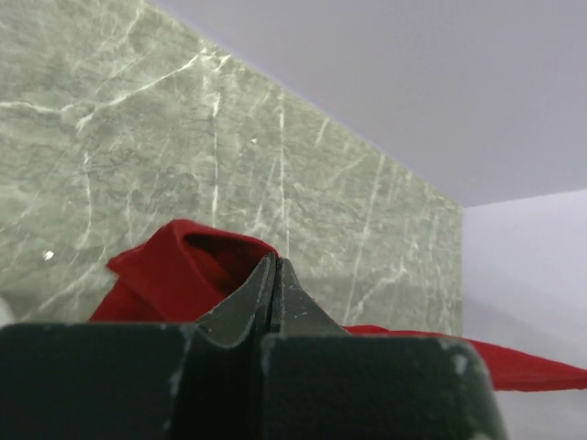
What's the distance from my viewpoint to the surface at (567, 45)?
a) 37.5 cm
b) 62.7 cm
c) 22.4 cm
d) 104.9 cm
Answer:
a
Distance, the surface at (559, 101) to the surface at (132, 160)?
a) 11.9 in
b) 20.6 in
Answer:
b
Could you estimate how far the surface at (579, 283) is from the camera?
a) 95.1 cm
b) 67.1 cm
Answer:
b
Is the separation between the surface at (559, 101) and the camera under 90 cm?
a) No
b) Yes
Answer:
b
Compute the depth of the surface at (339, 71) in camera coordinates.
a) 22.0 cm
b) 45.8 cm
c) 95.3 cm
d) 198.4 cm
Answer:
b
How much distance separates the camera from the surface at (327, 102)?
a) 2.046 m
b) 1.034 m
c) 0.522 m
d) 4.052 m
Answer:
c
